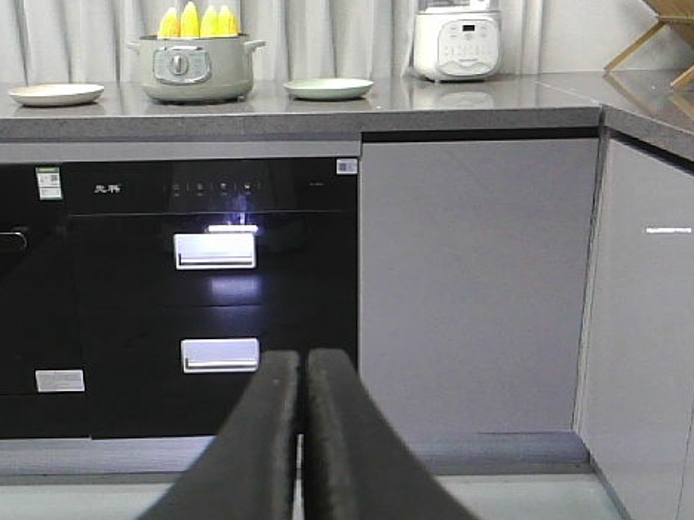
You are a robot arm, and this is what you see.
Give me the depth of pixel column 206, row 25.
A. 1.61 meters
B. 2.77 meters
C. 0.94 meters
A. 1.61 meters
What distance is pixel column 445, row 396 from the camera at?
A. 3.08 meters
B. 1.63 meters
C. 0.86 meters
B. 1.63 meters
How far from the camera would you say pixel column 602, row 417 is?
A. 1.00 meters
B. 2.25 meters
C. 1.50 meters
C. 1.50 meters
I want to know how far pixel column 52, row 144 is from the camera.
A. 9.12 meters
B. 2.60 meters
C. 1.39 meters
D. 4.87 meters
C. 1.39 meters
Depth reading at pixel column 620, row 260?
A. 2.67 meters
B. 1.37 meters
B. 1.37 meters
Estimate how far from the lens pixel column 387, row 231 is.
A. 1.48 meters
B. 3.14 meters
A. 1.48 meters
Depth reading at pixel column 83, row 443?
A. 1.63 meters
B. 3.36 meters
A. 1.63 meters
